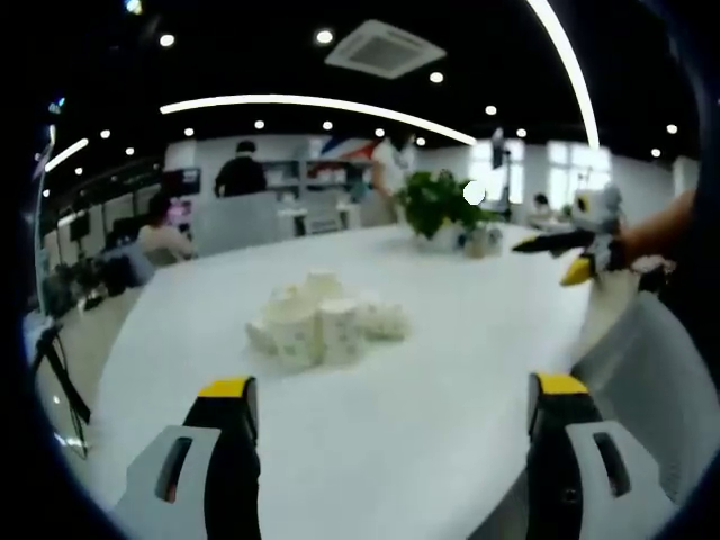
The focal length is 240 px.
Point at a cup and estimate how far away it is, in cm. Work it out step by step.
Position in the image: (339, 312)
Opposite edges: (322, 333), (360, 329)
Size in pixels = sqrt((360 - 322)^2 + (333 - 329)^2) = 38 px
Physical size ≈ 4.9 cm
Distance from the camera = focal length * physical size / size in pixels = 240 * 4.9 / 38 = 30.9 cm
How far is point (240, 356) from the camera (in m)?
0.307
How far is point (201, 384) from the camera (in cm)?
23.5
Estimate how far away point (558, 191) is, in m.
3.885
